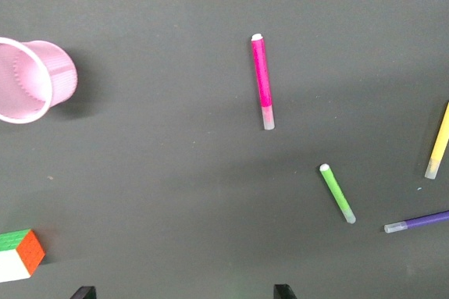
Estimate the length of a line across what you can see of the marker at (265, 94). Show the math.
True size ≈ 13.0 cm
Endpoints: (256, 33), (270, 128)
Apparent size = √((270 − 256)² + (128 − 33)²) = 96 px
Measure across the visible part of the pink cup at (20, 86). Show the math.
True size ≈ 8.6 cm
Endpoints: (20, 43), (20, 122)
Apparent size = 122 − 43 = 79 px
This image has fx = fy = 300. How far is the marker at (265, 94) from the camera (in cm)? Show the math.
Depth = focal length × true size ÷ apparent size = 300 × 13.0 ÷ 96 = 40.6 cm
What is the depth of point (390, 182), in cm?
51.0
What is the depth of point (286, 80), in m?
0.43
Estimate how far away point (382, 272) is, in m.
0.60
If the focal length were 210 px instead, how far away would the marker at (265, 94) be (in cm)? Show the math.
Depth = focal length × true size ÷ apparent size = 210 × 13.0 ÷ 96 = 28.4 cm
